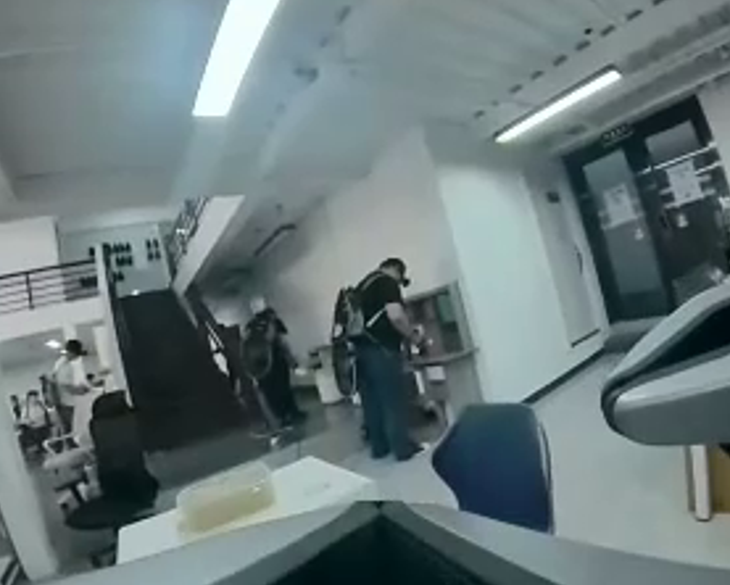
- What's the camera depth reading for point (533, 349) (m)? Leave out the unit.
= 3.73
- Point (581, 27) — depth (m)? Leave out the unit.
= 2.51
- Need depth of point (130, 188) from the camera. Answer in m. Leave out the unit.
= 2.98
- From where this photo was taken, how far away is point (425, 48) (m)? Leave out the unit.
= 2.54
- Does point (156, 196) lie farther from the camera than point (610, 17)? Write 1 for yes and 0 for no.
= 1
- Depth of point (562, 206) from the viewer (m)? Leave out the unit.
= 4.61
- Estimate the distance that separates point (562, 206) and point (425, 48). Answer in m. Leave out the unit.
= 2.97
